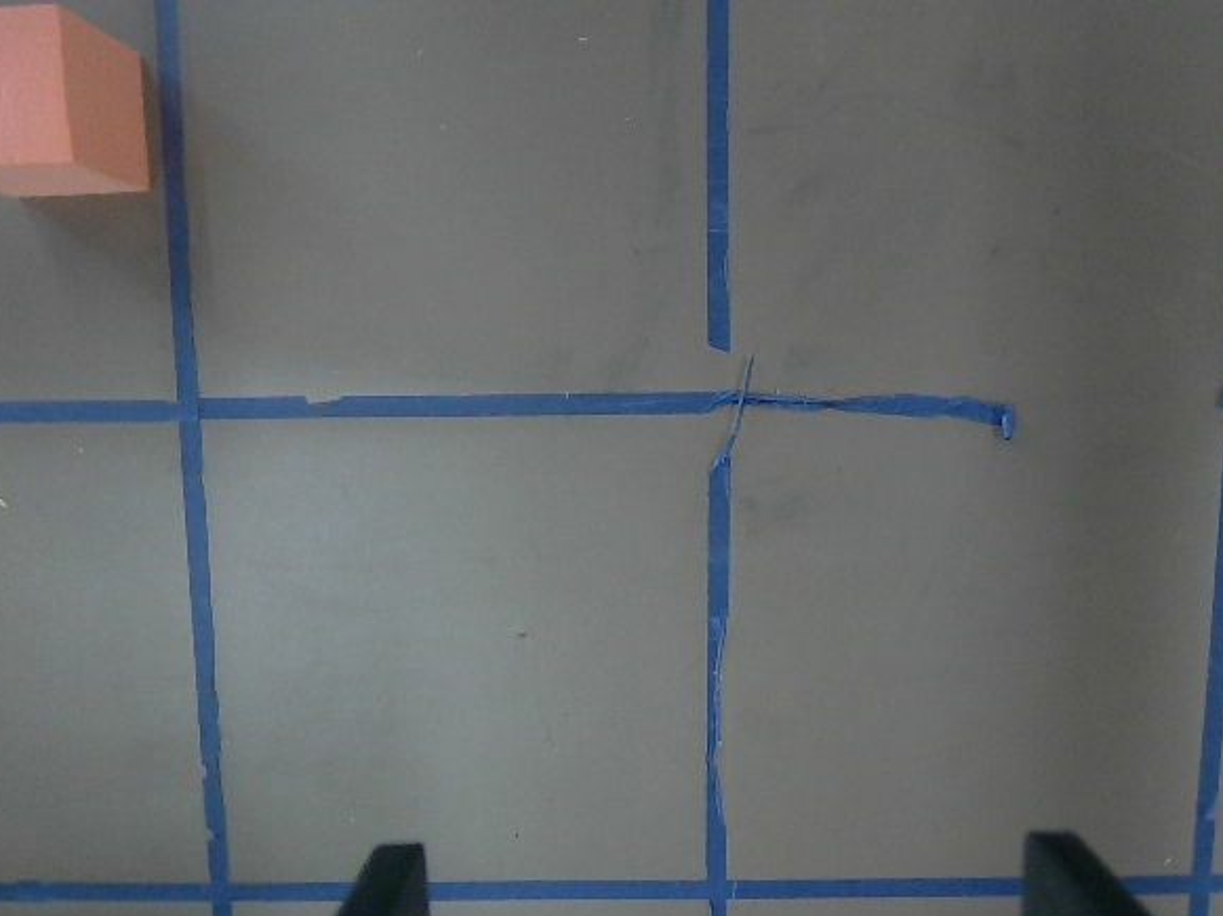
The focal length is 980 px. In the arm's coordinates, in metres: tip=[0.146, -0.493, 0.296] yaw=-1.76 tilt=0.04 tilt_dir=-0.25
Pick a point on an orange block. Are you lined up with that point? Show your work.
Orange block: pixel (55, 89)
Spot straight below the gripper: (676, 589)
Error right in the picture ≈ -0.235 m
Error up in the picture ≈ 0.210 m
Picture right, in the arm's axes = (cos(yaw), sin(yaw)) = (cos(-1.76), sin(-1.76)) = (-0.188, -0.982)
Picture up, in the arm's axes = (-sin(yaw), cos(yaw)) = (0.982, -0.188)
Move = error right · picture right + error up · picture up = -0.235 · (-0.188, -0.982) + 0.210 · (0.982, -0.188) = (0.250, 0.191) m
Goal = tip + move = (0.146, -0.493) + (0.250, 0.191) = (0.396, -0.302) m
Distance to move = √(0.250² + 0.191²) = 0.315 m
Lined up (within 0.02 m)? 0.315 ≥ 0.02, so no
